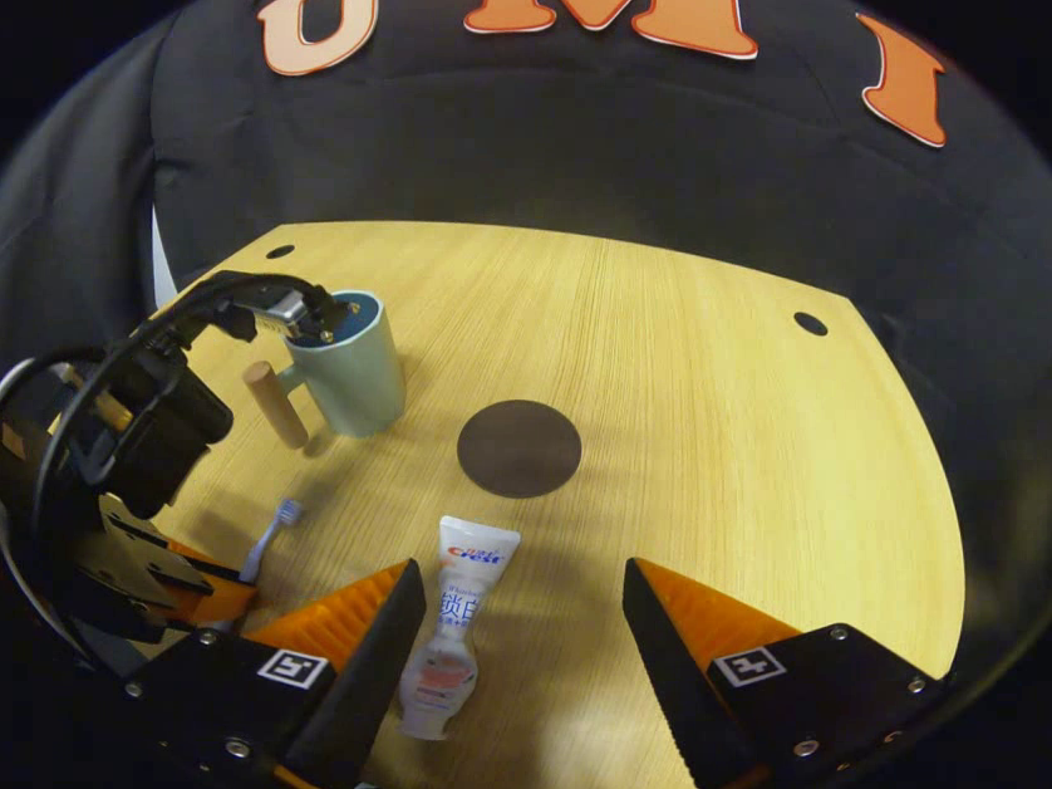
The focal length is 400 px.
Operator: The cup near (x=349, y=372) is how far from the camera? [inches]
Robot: About 10.2 in
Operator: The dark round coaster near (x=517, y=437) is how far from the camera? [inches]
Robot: About 12.4 in
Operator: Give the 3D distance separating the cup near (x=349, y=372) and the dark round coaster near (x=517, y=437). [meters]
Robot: About 0.139 m
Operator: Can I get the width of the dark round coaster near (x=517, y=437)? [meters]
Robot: About 0.095 m
